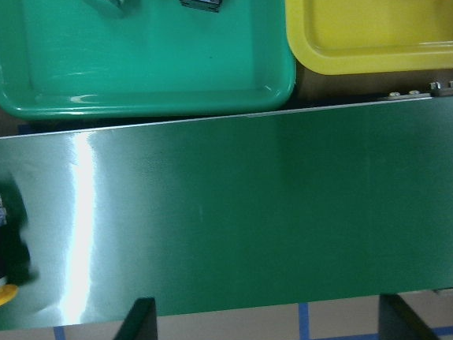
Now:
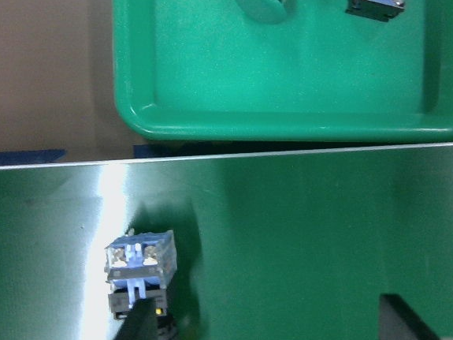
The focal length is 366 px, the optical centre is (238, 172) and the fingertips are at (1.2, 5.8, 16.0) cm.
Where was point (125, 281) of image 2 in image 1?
out of view
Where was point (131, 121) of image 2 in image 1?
[4, 105]
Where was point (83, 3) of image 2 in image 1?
out of view
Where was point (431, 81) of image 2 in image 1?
[259, 61]
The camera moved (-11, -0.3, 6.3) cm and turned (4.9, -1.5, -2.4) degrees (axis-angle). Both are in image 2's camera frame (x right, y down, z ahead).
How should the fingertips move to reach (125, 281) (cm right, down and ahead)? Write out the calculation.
In image 1: out of view, so can't triangulate
Depth by eye ~ 18.0 cm
Right of the camera = (x - centre x) * depth / focal length = (125 - 238) * 18.0 / 366 = -5.6 cm
Down from the camera = (y - centre y) * depth / focal length = (281 - 172) * 18.0 / 366 = 5.4 cm
Offset = (right, down, depth) - fingertips = (-5.6, 5.4, 18.0) - (1.2, 5.8, 16.0) = (-6.8, -0.4, 2.0) cm
If I closed now, would that point be between the fingertips? no
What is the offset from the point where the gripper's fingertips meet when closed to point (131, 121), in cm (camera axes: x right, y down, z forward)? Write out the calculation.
In image 1: (4, 105)
Lens distortion: small
Corrected for the turn = (4, 105) rotated by (-4.9, 1.5, 2.4) degrees = (22, 129)
Shift in x = 22 - 131 = -109 px
Pixels from centre = 22 - 238 = -216 px
Depth = (focal length * move right - pixels from centre * move ahead) / shift = (366 * (-11) - (-216) * 6.3) / (-109) = (-4026 - (-1360.8)) / (-109) = -2665.2 / (-109) = 24.5 cm
Right of the camera = (x - centre x) * depth / focal length = (131 - 238) * 24.5 / 366 = -7.2 cm
Down from the camera = (y - centre y) * depth / focal length = (121 - 172) * 24.5 / 366 = -3.4 cm
Offset = (right, down, depth) - fingertips = (-7.2, -3.4, 24.5) - (1.2, 5.8, 16.0) = (-8.4, -9.2, 8.5) cm
If I closed now, would that point be between the fingertips? no
